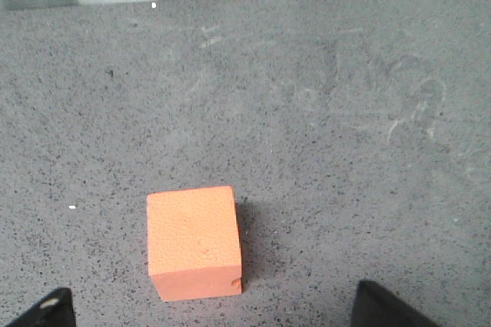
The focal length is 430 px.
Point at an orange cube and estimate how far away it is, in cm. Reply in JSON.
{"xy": [193, 230], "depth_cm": 28.4}
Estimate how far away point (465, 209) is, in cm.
35.1
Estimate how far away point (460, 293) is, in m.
0.318
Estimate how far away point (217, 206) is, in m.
0.292
